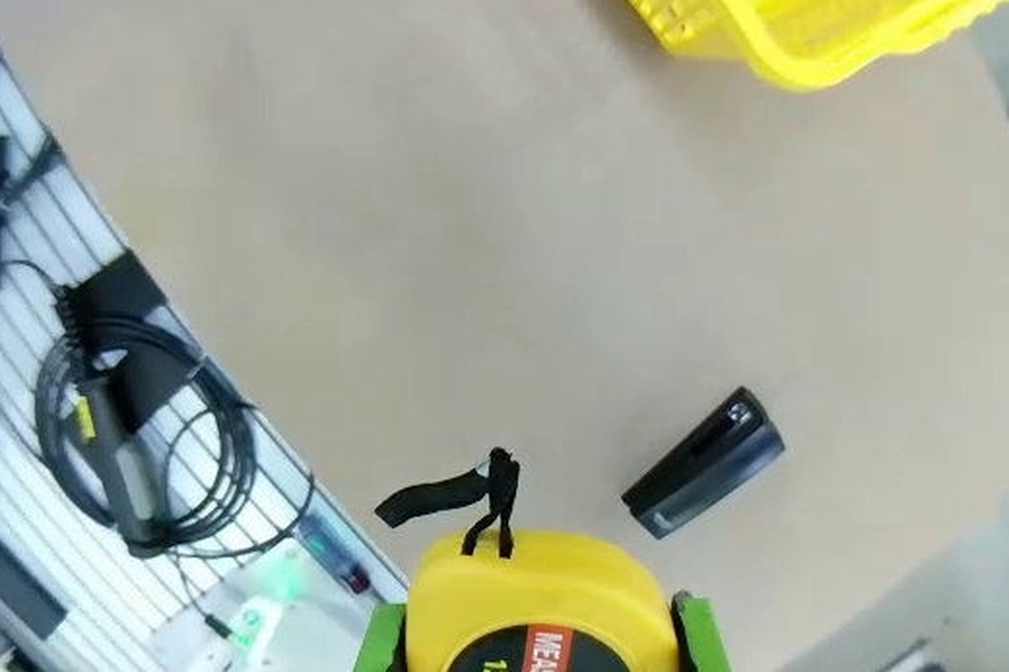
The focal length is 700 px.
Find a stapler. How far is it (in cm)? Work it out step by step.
Location: (705, 465)
Endpoints: (644, 526), (766, 414)
Size in the image = sqrt((766 - 644)**2 + (526 - 414)**2) = 166 px
Actual size ~ 11.2 cm
Distance = focal length * actual size / size in the image = 700 * 11.2 / 166 = 47.2 cm
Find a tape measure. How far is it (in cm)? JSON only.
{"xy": [536, 659], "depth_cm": 12.0}
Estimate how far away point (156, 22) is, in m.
0.361
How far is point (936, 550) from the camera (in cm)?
55.6
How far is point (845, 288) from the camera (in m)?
0.466
